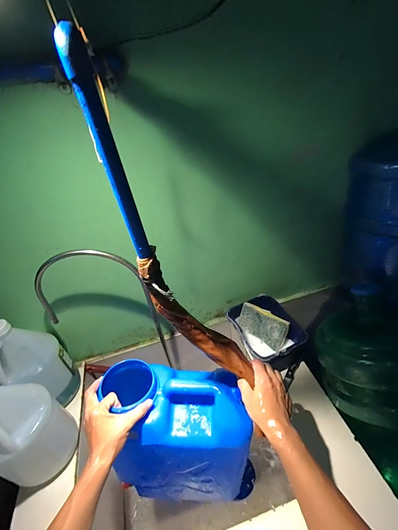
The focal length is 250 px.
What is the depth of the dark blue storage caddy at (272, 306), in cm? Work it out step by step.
Opposite edges: (239, 304), (294, 363)
Actual span ≈ 24.4 cm
Span in pixels = √((294 − 239)² + (363 − 304)²) = 81 px
Depth = focal length × actual span ÷ span in pixels = 250 × 24.4 ÷ 81 = 75.3 cm
